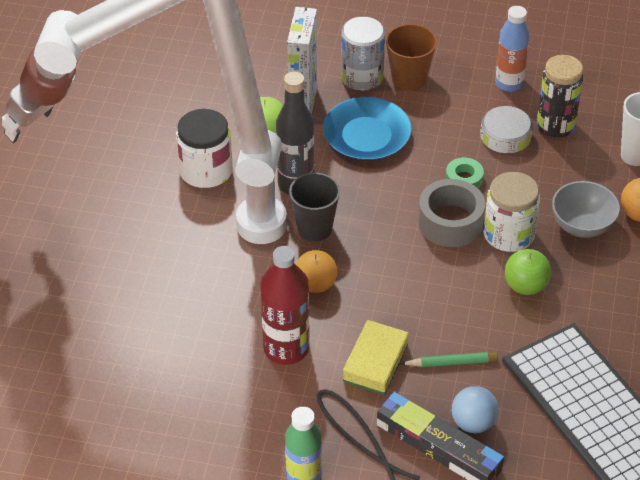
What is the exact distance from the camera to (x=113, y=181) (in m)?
2.70

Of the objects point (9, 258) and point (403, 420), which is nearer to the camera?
point (403, 420)

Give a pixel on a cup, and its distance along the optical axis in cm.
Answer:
(314,205), 262.8 cm

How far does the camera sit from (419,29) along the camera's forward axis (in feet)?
9.26

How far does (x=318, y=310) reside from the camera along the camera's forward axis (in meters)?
2.52

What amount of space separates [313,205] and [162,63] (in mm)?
449

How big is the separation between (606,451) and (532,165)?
22.83 inches

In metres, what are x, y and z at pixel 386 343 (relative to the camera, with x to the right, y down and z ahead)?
(0.098, 0.153, 2.436)

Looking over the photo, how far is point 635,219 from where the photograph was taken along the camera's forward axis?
8.583ft

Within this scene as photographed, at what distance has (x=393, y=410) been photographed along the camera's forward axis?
2349 millimetres

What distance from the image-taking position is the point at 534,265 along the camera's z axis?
2.49 m

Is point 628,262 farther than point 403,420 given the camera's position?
Yes

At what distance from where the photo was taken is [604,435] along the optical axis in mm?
2343

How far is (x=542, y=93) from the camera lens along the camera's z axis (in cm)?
271.2

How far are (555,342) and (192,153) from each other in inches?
25.51

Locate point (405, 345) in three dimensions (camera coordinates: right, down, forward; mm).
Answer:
(127, 157, 2453)

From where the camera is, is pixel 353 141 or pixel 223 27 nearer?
pixel 223 27

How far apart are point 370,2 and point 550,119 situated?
45.6 cm
